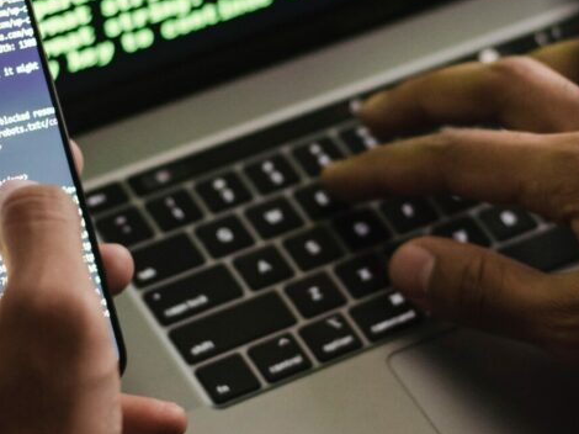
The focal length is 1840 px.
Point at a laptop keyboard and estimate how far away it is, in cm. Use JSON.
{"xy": [295, 248], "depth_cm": 66.3}
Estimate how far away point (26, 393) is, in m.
0.481
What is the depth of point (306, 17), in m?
0.722
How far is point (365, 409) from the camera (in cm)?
61.3
